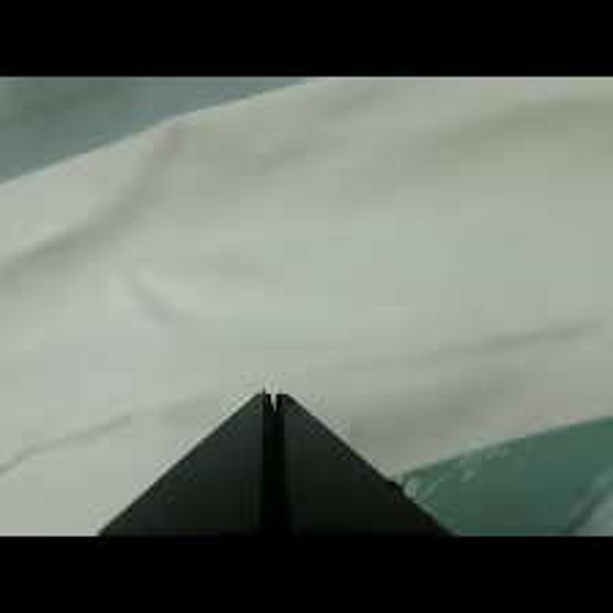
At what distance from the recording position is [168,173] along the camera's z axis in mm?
254

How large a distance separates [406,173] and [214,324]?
5.06 inches

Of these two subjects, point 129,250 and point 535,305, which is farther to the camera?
point 535,305

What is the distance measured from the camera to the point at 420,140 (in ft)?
1.084

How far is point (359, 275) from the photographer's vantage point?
0.320 meters

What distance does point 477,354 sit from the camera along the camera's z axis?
381 mm

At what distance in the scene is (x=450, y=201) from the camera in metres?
0.350

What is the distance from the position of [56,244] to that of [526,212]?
0.272 meters

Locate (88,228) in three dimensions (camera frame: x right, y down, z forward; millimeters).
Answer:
(-71, -32, 238)

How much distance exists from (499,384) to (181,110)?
0.824 ft

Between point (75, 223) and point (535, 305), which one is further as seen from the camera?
point (535, 305)

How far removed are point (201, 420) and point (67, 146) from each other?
0.121 metres

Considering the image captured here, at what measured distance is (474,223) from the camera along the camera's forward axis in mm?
364

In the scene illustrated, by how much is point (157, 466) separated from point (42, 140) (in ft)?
0.435

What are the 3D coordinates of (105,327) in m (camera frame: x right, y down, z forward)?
(-0.068, 0.004, 0.246)

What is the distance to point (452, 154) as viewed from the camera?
1.134ft

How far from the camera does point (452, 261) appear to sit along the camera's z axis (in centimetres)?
35.8

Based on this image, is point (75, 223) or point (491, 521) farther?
point (491, 521)

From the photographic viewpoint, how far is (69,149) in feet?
0.758

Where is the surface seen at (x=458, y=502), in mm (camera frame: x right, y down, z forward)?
(103, 110, 391)

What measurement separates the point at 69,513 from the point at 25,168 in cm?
12.8
